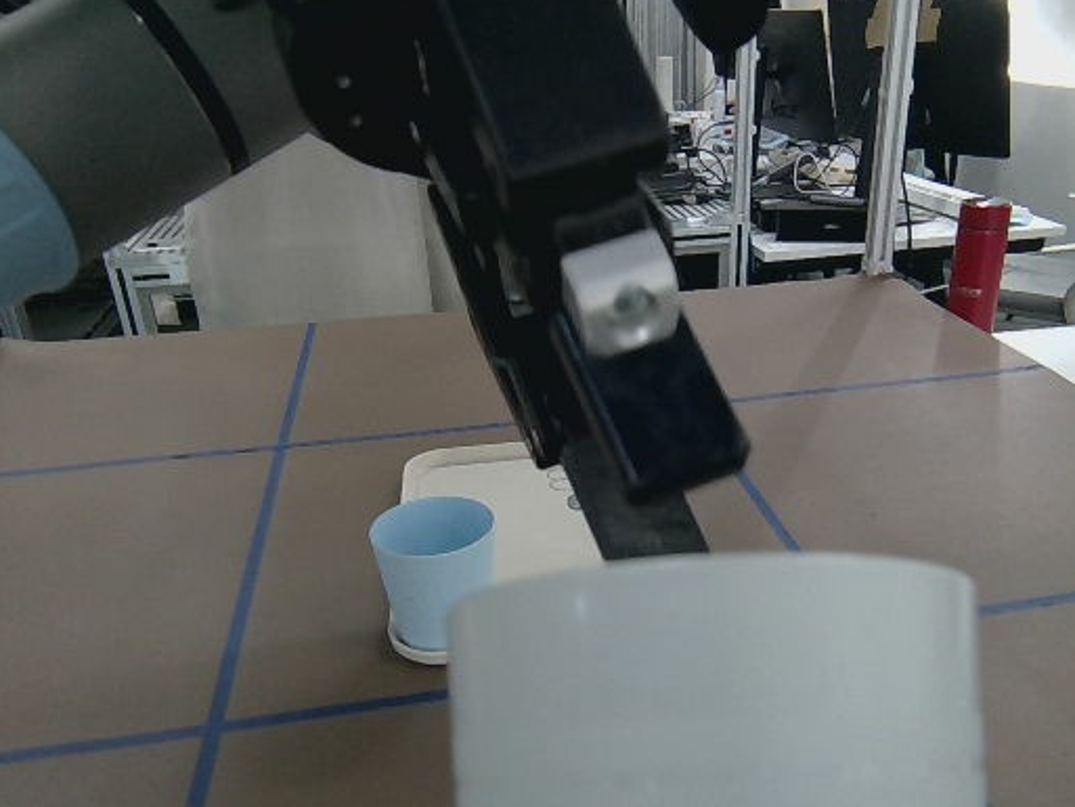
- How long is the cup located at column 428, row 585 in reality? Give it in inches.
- around 3.9 in
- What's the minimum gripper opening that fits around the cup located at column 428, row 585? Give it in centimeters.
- around 6.7 cm
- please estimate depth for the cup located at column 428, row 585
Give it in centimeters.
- around 58.1 cm
